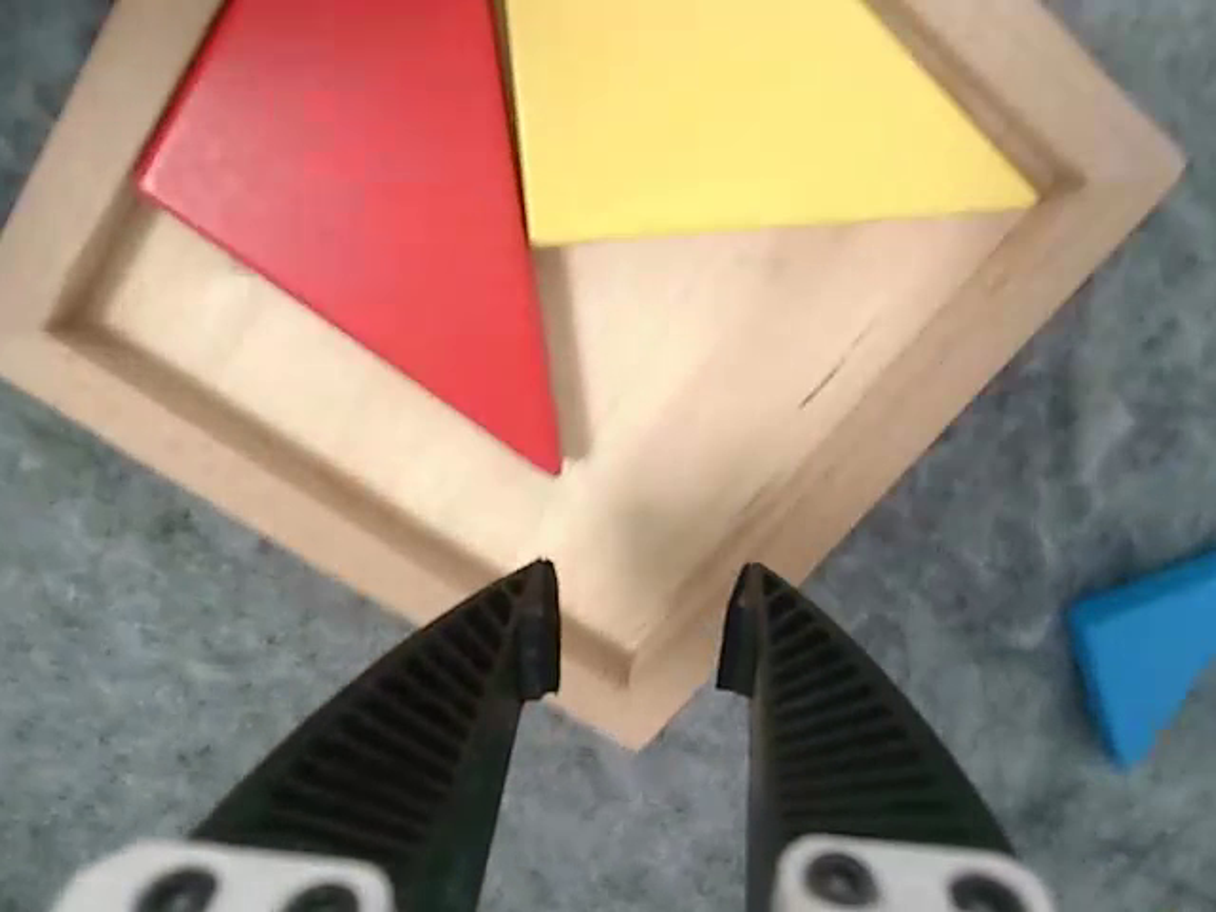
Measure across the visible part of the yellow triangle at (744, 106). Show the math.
Actual size: about 6.2 cm
Edge pixels: (515, 124), (947, 91)
Size in pixels = sqrt((947 - 515)^2 + (124 - 91)^2) = 433 px
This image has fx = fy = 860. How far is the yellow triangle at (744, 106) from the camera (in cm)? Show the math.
Distance = focal length * actual size / size in pixels = 860 * 6.2 / 433 = 12.3 cm
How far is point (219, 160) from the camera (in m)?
0.123
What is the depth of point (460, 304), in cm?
13.1
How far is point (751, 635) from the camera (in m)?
0.111
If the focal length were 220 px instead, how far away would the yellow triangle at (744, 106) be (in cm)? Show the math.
Distance = focal length * actual size / size in pixels = 220 * 6.2 / 433 = 3.2 cm
